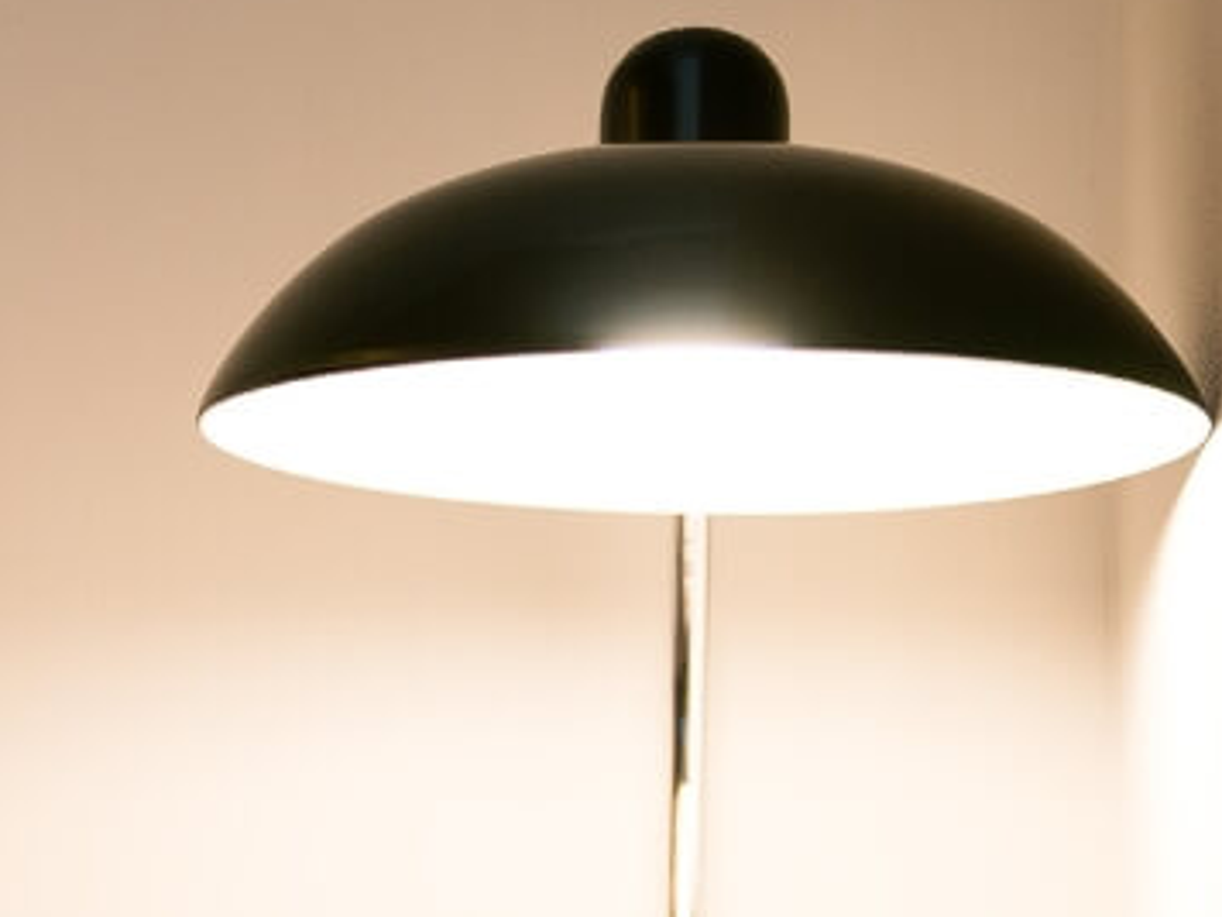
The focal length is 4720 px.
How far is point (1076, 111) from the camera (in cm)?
154.8
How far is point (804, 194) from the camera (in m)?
1.22
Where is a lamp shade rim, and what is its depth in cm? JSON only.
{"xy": [705, 293], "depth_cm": 119.9}
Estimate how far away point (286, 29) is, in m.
1.57
